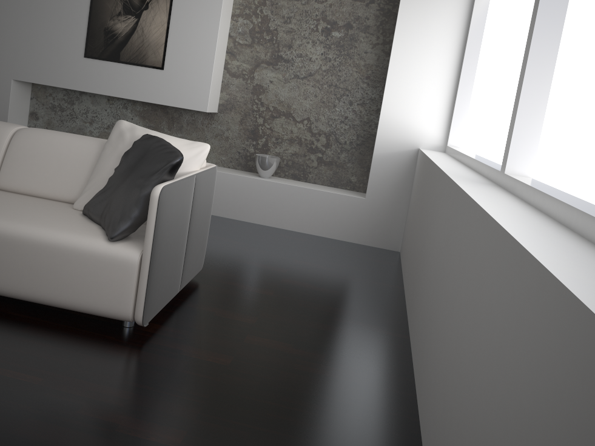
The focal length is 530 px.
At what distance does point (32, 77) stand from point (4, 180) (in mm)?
2286

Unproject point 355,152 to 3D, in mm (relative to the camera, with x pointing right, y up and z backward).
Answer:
(510, 617, -4630)

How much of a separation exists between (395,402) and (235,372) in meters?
0.64

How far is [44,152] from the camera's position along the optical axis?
2841 mm

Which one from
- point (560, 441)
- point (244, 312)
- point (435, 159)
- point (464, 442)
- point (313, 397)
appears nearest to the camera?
point (560, 441)

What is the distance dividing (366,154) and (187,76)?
169 cm

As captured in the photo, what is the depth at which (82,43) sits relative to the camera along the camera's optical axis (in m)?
4.54

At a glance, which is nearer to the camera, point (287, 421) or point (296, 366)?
point (287, 421)

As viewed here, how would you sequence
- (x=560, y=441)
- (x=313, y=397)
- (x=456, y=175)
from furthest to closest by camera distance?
(x=456, y=175) > (x=313, y=397) > (x=560, y=441)

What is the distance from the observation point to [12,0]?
4570mm

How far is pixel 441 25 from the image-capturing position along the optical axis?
405 centimetres

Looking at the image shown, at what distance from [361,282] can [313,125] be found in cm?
169

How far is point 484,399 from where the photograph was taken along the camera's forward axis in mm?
1229

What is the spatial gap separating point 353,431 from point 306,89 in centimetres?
325

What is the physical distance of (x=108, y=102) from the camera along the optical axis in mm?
4905

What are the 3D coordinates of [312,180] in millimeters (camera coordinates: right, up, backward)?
(135, 381, -4741)

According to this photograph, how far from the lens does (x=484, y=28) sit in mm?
4004

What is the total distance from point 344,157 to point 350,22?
1.17 meters

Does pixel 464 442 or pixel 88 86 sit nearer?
pixel 464 442

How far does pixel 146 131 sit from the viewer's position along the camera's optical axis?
9.08ft

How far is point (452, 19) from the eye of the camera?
4.03 meters

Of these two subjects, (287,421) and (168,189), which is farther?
(168,189)

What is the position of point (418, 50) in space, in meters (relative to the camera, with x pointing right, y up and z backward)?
(0.96, 1.37, -4.11)
